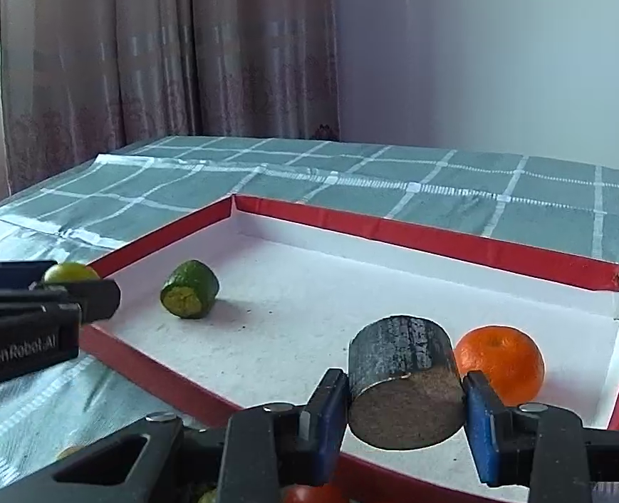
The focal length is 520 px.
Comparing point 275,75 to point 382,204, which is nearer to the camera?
point 382,204

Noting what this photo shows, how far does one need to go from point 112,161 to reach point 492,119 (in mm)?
842

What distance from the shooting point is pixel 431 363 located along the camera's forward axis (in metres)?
0.122

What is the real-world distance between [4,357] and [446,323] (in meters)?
0.240

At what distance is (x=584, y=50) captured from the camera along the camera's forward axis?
0.945 meters

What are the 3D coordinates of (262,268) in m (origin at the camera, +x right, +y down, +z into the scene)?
(-0.034, 0.013, 0.388)

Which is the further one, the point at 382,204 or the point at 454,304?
the point at 382,204

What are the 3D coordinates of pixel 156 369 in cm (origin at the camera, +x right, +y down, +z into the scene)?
(-7.5, 5.5, 24.5)

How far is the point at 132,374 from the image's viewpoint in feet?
0.888

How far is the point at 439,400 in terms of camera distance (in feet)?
0.390

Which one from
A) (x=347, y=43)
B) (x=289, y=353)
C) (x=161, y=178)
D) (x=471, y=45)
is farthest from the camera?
(x=347, y=43)

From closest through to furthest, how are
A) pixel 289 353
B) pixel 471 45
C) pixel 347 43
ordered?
pixel 289 353, pixel 471 45, pixel 347 43

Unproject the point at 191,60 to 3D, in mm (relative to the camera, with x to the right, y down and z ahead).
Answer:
(-272, -418, 1118)

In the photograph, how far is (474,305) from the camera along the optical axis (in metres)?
0.318

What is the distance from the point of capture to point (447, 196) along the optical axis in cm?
49.6

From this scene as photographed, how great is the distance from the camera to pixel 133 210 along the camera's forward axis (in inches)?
21.23

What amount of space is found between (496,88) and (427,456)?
1082 mm

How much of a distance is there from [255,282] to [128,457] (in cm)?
28.8

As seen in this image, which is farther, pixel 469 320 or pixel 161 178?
pixel 161 178

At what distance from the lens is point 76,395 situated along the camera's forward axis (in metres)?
0.276

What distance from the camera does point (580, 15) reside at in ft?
3.027

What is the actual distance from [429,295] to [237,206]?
0.188 meters

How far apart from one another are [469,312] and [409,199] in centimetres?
20.7
